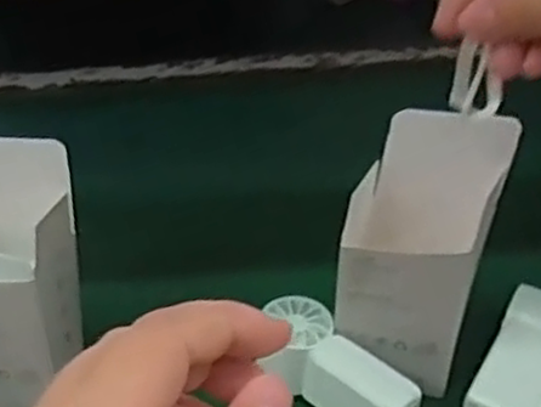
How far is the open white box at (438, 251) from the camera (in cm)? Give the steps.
Edges: (510, 116), (427, 396)
Real size ≈ 14.8 cm
Size in the image = √((510 − 427)² + (396 − 116)²) = 292 px
Focal length ≈ 880 px
Depth = focal length × real size ÷ size in the image = 880 × 14.8 ÷ 292 = 44.6 cm
